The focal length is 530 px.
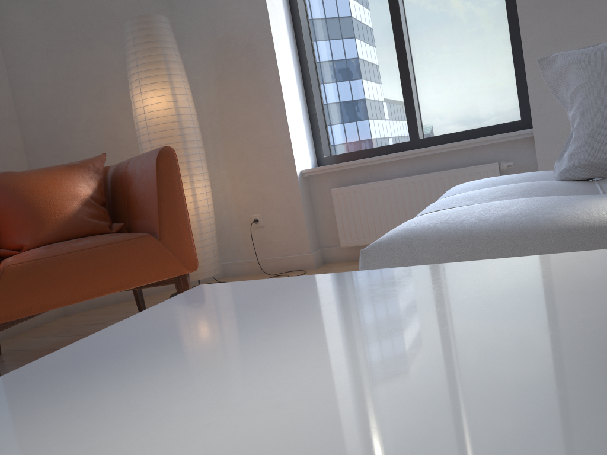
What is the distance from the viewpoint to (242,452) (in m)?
0.28

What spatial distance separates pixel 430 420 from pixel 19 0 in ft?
11.4

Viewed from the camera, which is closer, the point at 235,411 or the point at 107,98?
the point at 235,411

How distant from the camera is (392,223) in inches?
118

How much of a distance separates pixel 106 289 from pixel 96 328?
29.3 inches

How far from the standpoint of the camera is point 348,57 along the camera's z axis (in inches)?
133

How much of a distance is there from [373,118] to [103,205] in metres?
1.75

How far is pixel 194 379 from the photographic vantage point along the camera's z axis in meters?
0.41

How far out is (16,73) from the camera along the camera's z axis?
2995 millimetres

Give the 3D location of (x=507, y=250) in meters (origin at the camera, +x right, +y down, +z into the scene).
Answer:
(0.38, 0.04, 0.99)

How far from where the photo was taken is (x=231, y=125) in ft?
10.7

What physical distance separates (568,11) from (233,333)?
8.47 feet

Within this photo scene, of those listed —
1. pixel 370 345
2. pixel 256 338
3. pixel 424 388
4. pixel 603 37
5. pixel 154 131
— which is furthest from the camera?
pixel 154 131

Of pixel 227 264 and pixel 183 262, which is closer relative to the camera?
pixel 183 262

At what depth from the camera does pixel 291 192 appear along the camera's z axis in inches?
125

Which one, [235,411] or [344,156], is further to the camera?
[344,156]

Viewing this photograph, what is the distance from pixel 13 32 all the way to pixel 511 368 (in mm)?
3413

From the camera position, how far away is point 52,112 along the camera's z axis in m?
3.07

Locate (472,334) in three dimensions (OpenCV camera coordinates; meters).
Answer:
(0.13, 0.08, 0.40)

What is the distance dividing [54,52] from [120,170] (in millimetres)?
1075

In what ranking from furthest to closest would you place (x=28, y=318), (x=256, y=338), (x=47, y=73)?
1. (x=47, y=73)
2. (x=28, y=318)
3. (x=256, y=338)

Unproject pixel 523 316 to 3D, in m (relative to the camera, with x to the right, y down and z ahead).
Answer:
(0.17, 0.07, 0.41)

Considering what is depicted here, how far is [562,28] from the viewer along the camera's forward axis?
247cm
